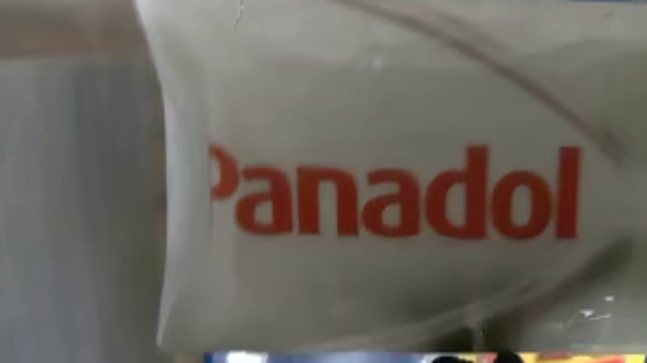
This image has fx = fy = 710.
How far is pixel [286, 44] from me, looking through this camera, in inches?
Roughly 4.0 in.
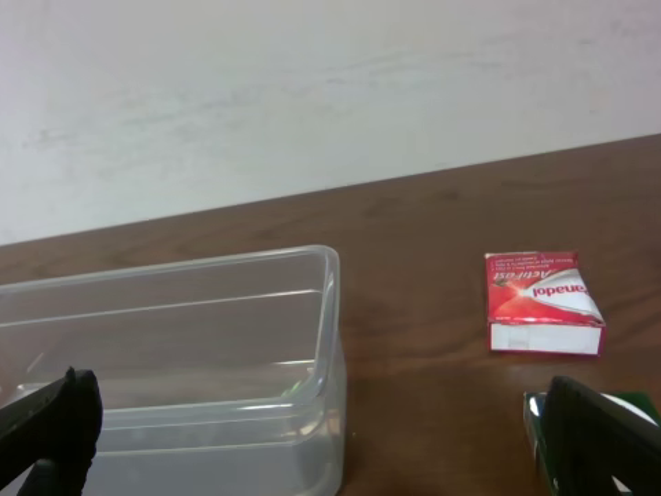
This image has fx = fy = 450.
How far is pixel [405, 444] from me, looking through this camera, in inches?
Roughly 10.8 in.
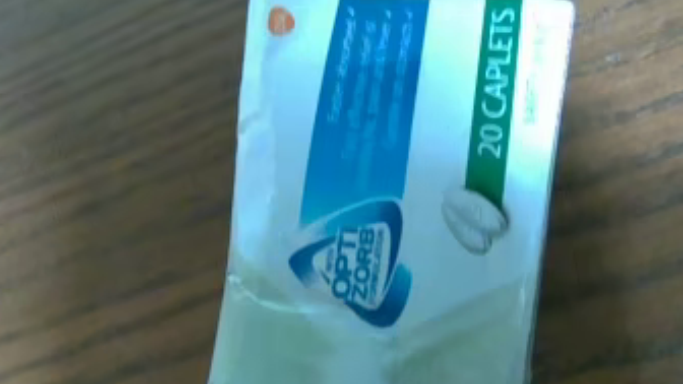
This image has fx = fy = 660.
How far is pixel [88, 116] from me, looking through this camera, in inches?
Roughly 6.0 in.
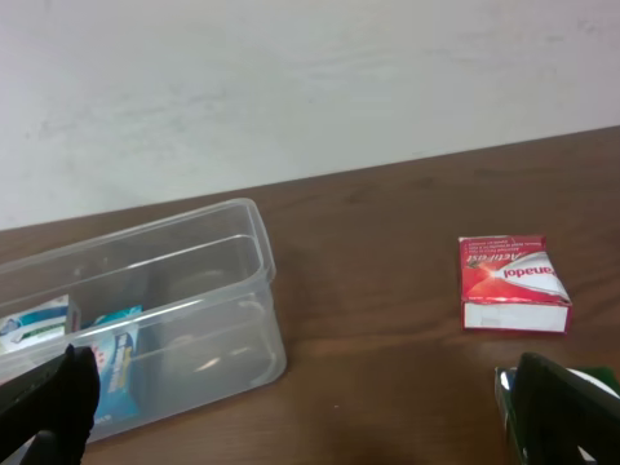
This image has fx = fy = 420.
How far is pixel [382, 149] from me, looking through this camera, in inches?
Roughly 23.7 in.
